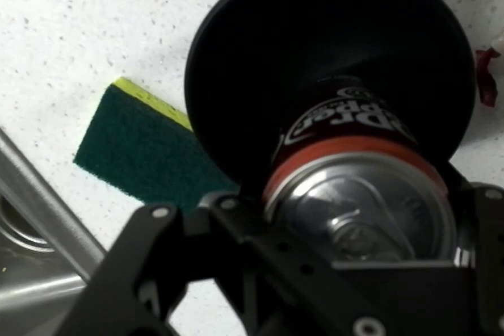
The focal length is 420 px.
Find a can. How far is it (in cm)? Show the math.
Location: (354, 192)
Edge pixels: (272, 167), (435, 169)
Apparent size = sqrt((435 - 272)**2 + (169 - 167)**2) = 163 px
Physical size ~ 5.1 cm
Depth = focal length * physical size / apparent size = 420 * 5.1 / 163 = 13.1 cm
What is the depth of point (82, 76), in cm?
25.8
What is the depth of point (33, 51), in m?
0.255
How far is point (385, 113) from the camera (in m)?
0.151
